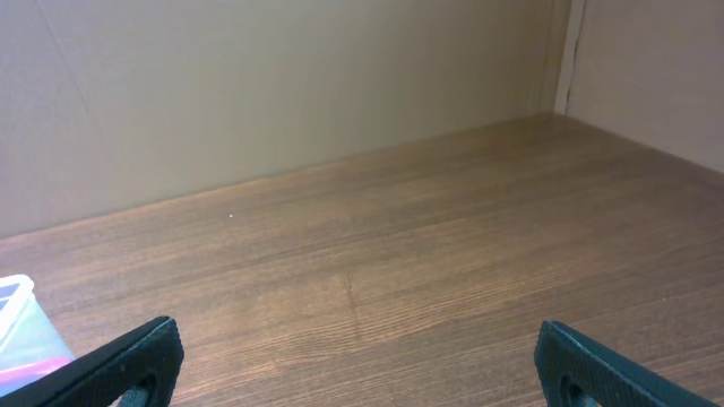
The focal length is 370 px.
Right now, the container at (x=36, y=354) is 326 mm from the gripper tips.
